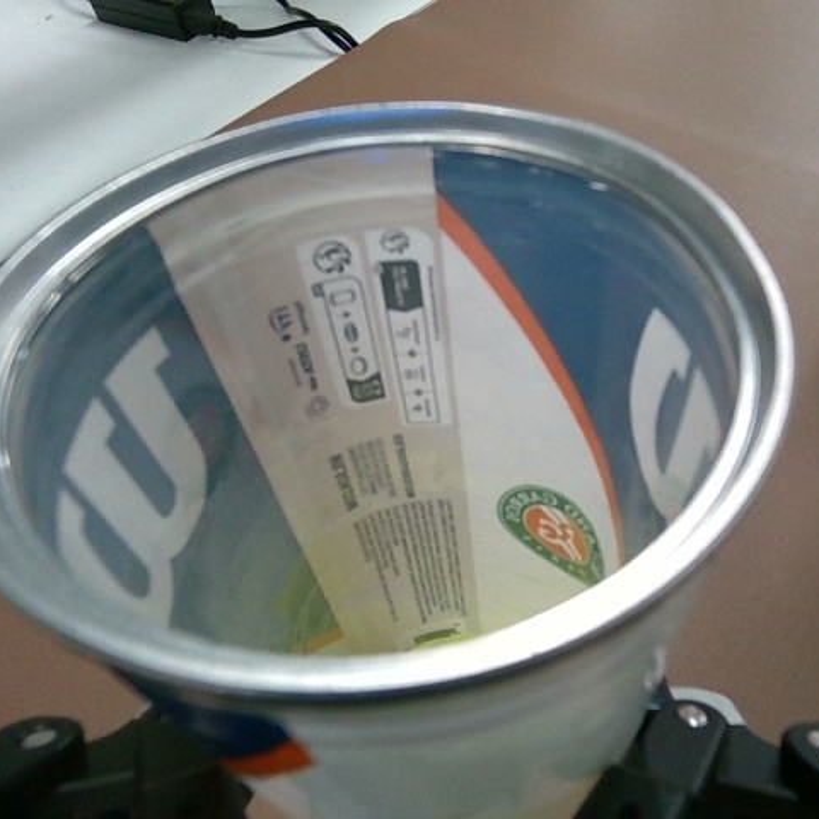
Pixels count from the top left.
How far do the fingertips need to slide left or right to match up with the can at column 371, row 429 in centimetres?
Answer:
left: 2.0 centimeters
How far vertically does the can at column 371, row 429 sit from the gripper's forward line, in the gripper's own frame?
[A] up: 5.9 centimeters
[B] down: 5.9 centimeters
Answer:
A
